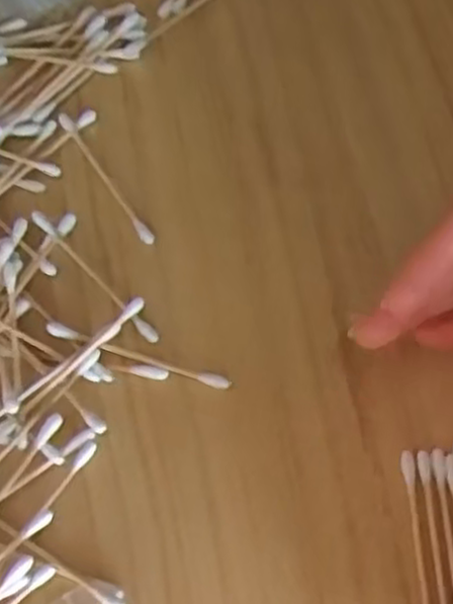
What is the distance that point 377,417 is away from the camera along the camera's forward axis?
0.281 metres

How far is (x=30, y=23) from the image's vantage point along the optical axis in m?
0.377

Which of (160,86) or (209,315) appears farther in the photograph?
(160,86)

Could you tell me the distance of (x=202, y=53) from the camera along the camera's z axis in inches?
14.24

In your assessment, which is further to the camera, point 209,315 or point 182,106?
point 182,106

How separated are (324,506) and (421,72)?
19.7cm

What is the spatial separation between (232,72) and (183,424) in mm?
166

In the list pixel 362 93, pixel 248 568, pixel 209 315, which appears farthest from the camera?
pixel 362 93

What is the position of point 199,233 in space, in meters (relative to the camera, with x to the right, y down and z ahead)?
(-0.011, -0.028, 0.322)

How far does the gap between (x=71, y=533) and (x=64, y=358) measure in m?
0.065

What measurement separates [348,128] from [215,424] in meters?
0.143

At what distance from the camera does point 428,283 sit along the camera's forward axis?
238 millimetres

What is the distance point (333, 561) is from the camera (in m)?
0.262

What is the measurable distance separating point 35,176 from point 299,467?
0.166m

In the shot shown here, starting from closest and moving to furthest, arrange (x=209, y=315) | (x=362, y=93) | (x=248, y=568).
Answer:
(x=248, y=568)
(x=209, y=315)
(x=362, y=93)

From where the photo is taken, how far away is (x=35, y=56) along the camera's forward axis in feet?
1.178

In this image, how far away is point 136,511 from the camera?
27.7cm

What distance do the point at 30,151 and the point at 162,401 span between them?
129mm

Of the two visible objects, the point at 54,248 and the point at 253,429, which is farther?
the point at 54,248

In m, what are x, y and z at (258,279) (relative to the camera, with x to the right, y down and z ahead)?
(0.013, -0.009, 0.310)

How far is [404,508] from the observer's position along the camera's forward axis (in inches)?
10.39

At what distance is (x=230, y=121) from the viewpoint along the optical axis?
1.141 feet

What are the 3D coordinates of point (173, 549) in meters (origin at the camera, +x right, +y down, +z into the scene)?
(-0.019, 0.087, 0.270)
